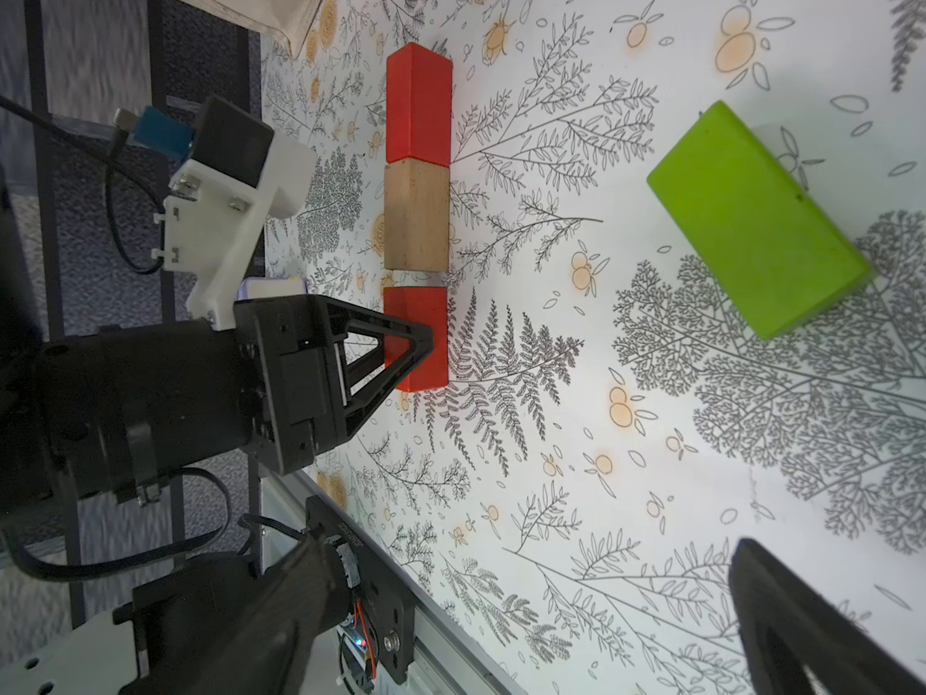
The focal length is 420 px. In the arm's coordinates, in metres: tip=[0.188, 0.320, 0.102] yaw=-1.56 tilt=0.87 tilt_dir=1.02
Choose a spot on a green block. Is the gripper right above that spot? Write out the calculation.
Green block: pixel (778, 255)
Going straight down, the gripper lands at: (695, 458)
Offset right in the image ≈ 0.033 m
Offset up in the image ≈ 0.068 m
Image right, in the arm's axes = (cos(yaw), sin(yaw)) = (cos(-1.56), sin(-1.56)) = (0.011, -1.000)
Image up, in the arm's axes = (-sin(yaw), cos(yaw)) = (1.000, 0.011)
Move = offset right * image right + offset up * image up = 0.033 * (0.011, -1.000) + 0.068 * (1.000, 0.011) = (0.068, -0.032) m
Goal = tip + move = (0.188, 0.320) + (0.068, -0.032) = (0.256, 0.288) m
Length of the move = sqrt(0.068^2 + (-0.032)^2) = 0.075 m
Lined up (within 0.02 m)? 0.075 >= 0.02, so no
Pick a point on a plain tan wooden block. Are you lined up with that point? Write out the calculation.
Plain tan wooden block: pixel (417, 180)
Going straight down, the gripper lands at: (695, 458)
Offset right in the image ≈ -0.154 m
Offset up in the image ≈ 0.123 m
Image right, in the arm's axes = (cos(yaw), sin(yaw)) = (cos(-1.56), sin(-1.56)) = (0.011, -1.000)
Image up, in the arm's axes = (-sin(yaw), cos(yaw)) = (1.000, 0.011)
Move = offset right * image right + offset up * image up = -0.154 * (0.011, -1.000) + 0.123 * (1.000, 0.011) = (0.121, 0.155) m
Goal = tip + move = (0.188, 0.320) + (0.121, 0.155) = (0.309, 0.475) m
Length of the move = sqrt(0.121^2 + 0.155^2) = 0.197 m
Lined up (within 0.02 m)? 0.197 >= 0.02, so no
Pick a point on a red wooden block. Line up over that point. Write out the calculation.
Red wooden block: pixel (417, 68)
Going straight down, the gripper lands at: (695, 458)
Offset right in the image ≈ -0.150 m
Offset up in the image ≈ 0.181 m
Image right, in the arm's axes = (cos(yaw), sin(yaw)) = (cos(-1.56), sin(-1.56)) = (0.011, -1.000)
Image up, in the arm's axes = (-sin(yaw), cos(yaw)) = (1.000, 0.011)
Move = offset right * image right + offset up * image up = -0.150 * (0.011, -1.000) + 0.181 * (1.000, 0.011) = (0.179, 0.152) m
Goal = tip + move = (0.188, 0.320) + (0.179, 0.152) = (0.367, 0.472) m
Length of the move = sqrt(0.179^2 + 0.152^2) = 0.235 m
Lined up before the move (within 0.02 m)? 0.235 >= 0.02, so no
